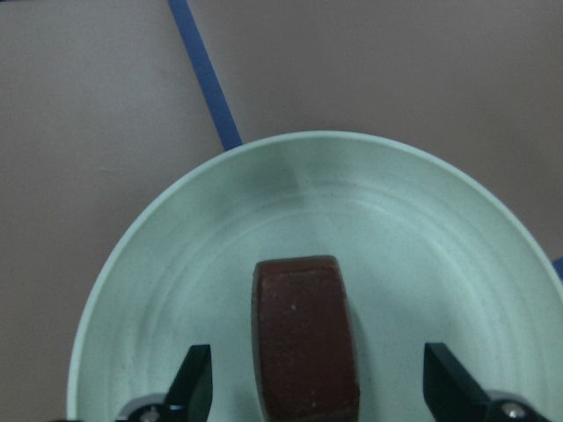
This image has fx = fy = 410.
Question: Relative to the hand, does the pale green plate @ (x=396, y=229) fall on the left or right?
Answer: right

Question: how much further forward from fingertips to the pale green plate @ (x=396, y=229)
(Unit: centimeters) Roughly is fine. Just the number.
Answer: 4

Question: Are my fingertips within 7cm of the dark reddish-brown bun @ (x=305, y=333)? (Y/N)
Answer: Y

